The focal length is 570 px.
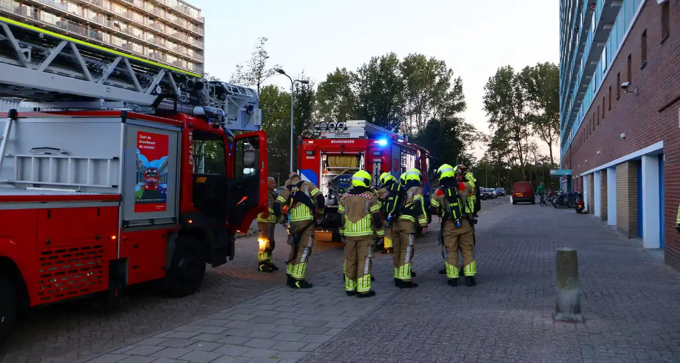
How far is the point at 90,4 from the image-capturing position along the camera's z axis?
2564 inches

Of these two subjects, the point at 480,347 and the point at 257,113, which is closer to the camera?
the point at 480,347

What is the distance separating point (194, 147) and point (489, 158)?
69981mm

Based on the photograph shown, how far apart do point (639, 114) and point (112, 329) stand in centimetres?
1275

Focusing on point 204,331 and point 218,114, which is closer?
point 204,331

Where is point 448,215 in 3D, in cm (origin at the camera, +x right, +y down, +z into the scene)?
(166, 52, 867)

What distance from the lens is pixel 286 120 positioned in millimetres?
42219

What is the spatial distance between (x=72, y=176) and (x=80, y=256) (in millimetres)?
1172

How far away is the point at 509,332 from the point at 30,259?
15.3 ft

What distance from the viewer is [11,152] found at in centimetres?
676

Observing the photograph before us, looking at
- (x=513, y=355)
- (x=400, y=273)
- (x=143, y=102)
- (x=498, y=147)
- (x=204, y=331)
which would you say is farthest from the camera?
(x=498, y=147)

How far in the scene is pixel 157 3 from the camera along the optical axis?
77375 millimetres

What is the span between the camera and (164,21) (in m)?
78.9

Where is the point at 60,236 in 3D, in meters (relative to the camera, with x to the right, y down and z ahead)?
(-2.73, 0.54, 5.53)

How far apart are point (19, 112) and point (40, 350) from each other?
304 cm

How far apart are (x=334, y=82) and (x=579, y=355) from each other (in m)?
59.9

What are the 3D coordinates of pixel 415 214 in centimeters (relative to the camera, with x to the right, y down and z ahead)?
(114, 49, 860)

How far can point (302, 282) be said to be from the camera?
27.9 ft

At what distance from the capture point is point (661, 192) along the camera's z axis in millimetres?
12383

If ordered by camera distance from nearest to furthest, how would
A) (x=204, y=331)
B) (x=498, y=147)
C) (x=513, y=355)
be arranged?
(x=513, y=355)
(x=204, y=331)
(x=498, y=147)

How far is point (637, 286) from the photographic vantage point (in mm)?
8414

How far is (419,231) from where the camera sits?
1539 cm

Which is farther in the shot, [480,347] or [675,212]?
[675,212]
